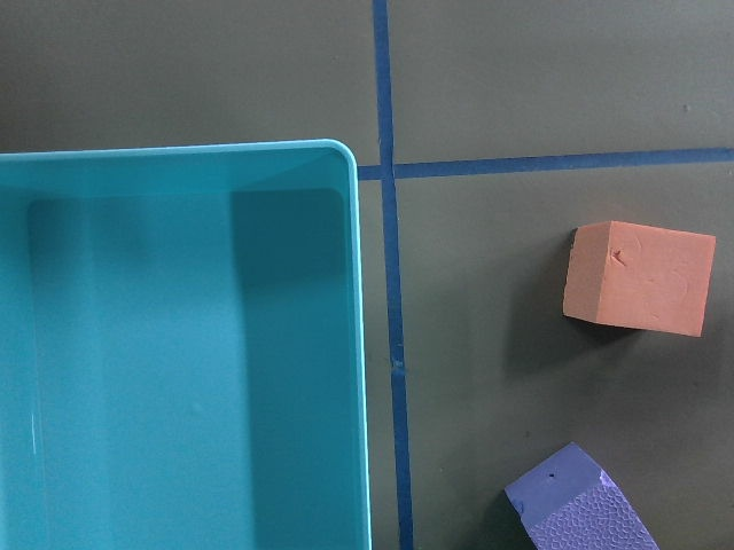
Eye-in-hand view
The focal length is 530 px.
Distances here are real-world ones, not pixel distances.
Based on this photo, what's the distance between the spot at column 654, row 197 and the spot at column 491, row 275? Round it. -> ~5 inches
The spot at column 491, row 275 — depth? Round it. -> ~15 inches
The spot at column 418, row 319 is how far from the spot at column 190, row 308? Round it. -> ~6 inches
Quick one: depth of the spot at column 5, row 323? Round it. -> ~14 inches
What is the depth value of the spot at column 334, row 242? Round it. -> ~14 inches
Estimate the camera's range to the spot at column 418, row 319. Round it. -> ~15 inches
